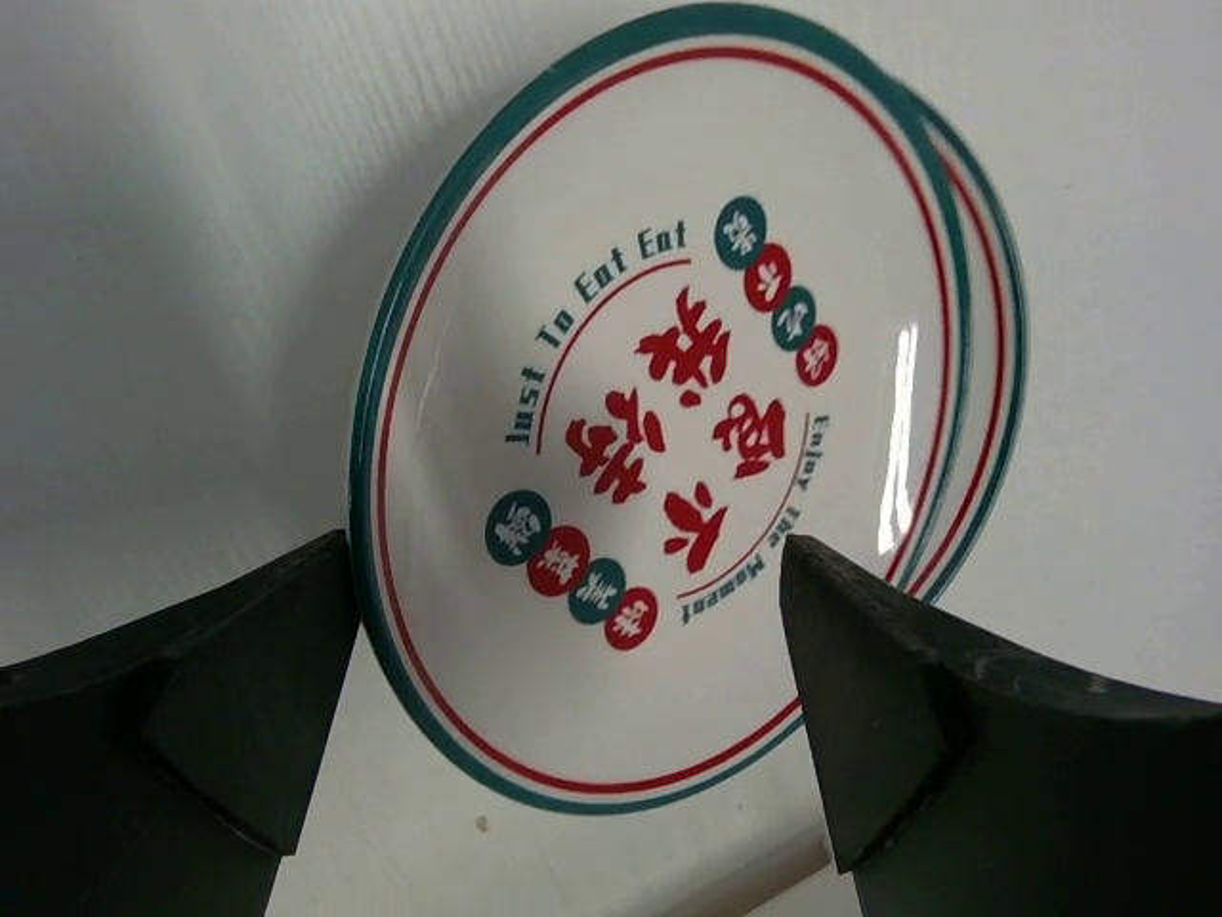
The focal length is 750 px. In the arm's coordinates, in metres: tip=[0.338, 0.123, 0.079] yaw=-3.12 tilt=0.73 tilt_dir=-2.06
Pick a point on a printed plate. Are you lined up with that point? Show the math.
Printed plate: at (650, 287)
Going straight down, the gripper lands at: (482, 466)
Offset right in the picture: about 0.038 m
Offset up in the picture: about 0.049 m
Picture right, in the arm's axes = (cos(yaw), sin(yaw)) = (cos(-3.12), sin(-3.12)) = (-1.000, -0.022)
Picture up, in the arm's axes = (-sin(yaw), cos(yaw)) = (0.022, -1.000)
Move = offset right * picture right + offset up * picture up = 0.038 * (-1.000, -0.022) + 0.049 * (0.022, -1.000) = (-0.037, -0.050) m
Target = tip + move = (0.338, 0.123) + (-0.037, -0.050) = (0.301, 0.073) m
Distance to move = sqrt((-0.037)^2 + (-0.050)^2) = 0.062 m
Lined up (within 0.02 m)? 0.062 >= 0.02, so no
